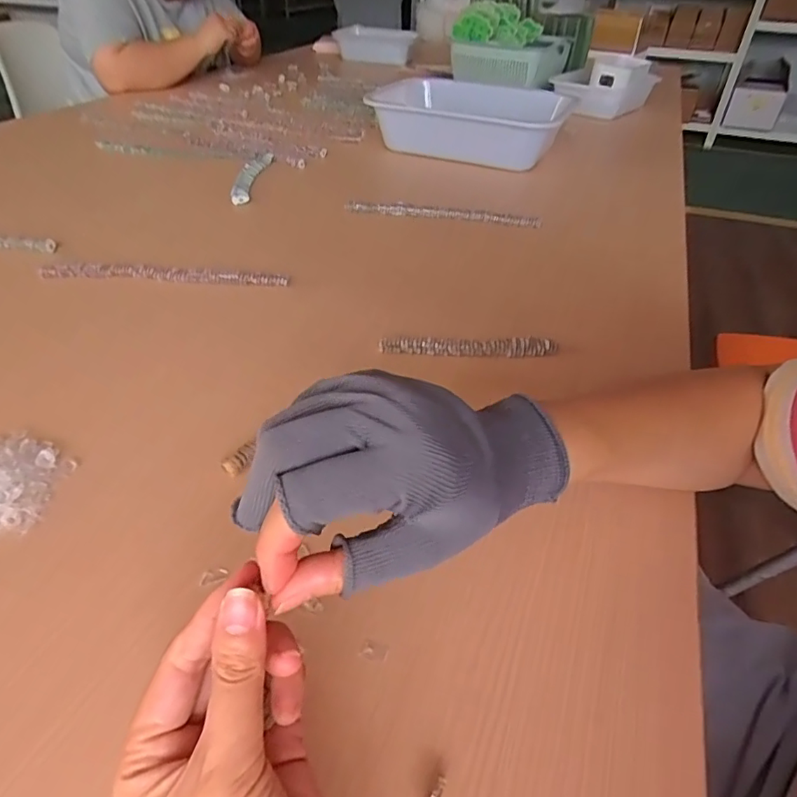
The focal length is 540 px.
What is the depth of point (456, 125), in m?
0.93
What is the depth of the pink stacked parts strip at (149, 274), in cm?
57.1
